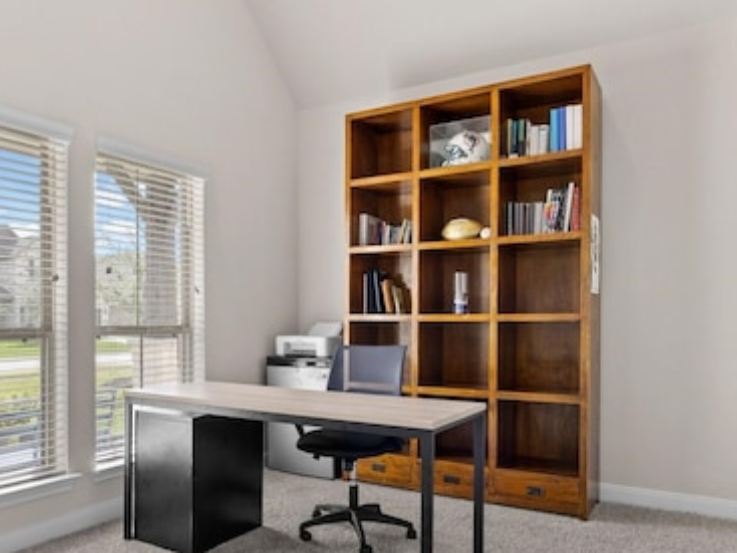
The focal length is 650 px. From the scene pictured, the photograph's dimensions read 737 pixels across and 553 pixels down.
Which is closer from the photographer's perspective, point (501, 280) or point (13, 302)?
point (13, 302)

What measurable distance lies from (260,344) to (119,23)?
7.21 feet

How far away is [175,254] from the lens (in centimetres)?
394

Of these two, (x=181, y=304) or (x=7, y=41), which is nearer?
(x=7, y=41)

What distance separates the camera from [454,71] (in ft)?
14.9

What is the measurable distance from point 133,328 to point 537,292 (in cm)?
245

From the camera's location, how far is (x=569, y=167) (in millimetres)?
4056

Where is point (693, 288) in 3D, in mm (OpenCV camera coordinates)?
(1782, 81, 3860)

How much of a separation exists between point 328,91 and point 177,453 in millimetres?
3040

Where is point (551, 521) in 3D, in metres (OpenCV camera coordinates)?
(0.95, 1.30, 3.49)

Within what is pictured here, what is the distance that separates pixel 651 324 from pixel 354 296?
1785 mm

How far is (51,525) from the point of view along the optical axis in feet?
9.65

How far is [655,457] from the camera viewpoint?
12.7 ft

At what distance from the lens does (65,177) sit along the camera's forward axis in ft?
10.3

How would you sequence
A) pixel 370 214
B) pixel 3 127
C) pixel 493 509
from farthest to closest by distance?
pixel 370 214 > pixel 493 509 > pixel 3 127

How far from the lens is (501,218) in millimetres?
4023

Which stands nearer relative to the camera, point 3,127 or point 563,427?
point 3,127

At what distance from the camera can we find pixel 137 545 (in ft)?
9.48

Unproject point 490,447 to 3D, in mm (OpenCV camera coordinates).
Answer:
(696, 993, 3818)

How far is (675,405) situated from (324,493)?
206 centimetres

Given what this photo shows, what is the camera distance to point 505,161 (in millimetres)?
3928

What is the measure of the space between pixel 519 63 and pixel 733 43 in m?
1.13

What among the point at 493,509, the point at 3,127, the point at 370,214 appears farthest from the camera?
the point at 370,214
